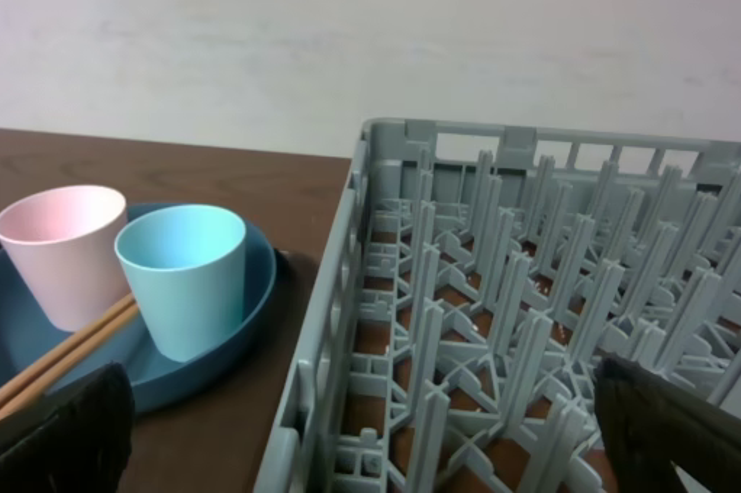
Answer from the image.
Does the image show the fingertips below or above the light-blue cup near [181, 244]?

below

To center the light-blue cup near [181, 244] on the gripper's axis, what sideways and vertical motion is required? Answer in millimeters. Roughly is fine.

left: 116, then down: 68

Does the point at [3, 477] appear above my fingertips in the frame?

no

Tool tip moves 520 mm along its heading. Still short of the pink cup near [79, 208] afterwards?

no

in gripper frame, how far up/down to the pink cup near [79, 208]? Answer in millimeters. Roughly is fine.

down: 51

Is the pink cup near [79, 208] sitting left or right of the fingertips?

left

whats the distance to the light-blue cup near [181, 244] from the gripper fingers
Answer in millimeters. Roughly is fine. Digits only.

249

